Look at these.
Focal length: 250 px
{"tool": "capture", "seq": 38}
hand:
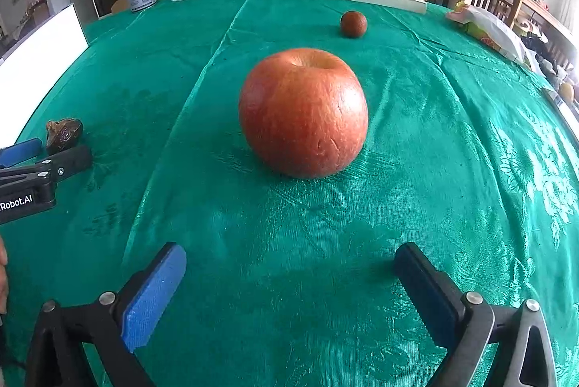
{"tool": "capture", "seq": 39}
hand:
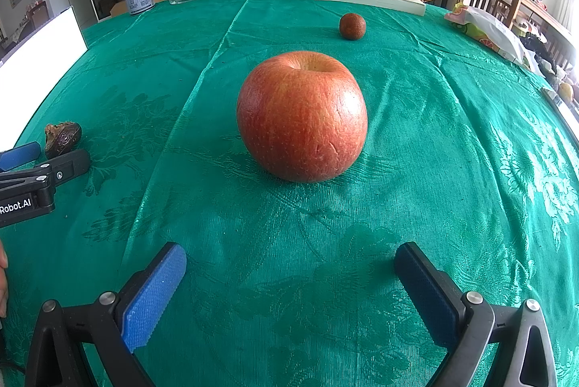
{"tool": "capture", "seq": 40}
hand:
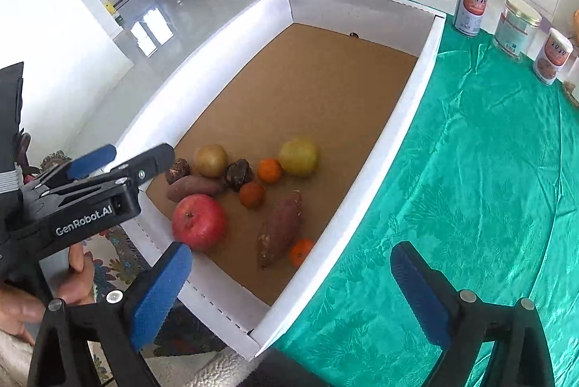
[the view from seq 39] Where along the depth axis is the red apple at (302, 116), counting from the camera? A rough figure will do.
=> It's roughly 0.09 m from the lens.
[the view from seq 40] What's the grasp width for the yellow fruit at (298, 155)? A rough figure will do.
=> Around 0.05 m across.
